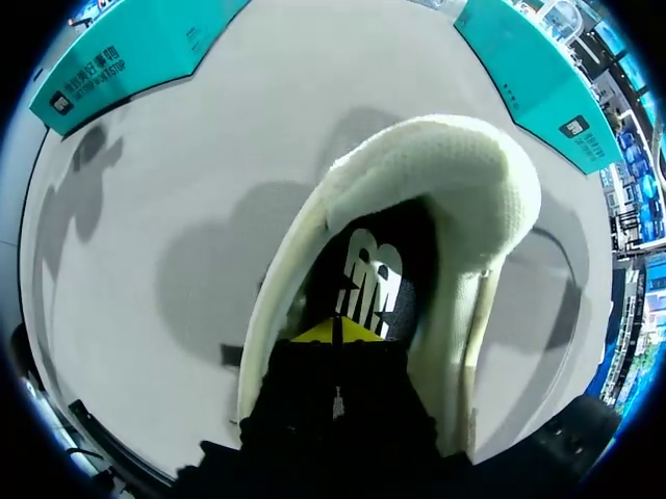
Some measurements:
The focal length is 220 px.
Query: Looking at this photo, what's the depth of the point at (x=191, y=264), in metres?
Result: The point at (x=191, y=264) lies at roughly 0.133m from the camera.
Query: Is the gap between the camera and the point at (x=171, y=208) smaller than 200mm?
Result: Yes.
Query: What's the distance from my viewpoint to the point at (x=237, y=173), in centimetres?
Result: Along the camera's viewing axis, the point at (x=237, y=173) is 14.6cm out.
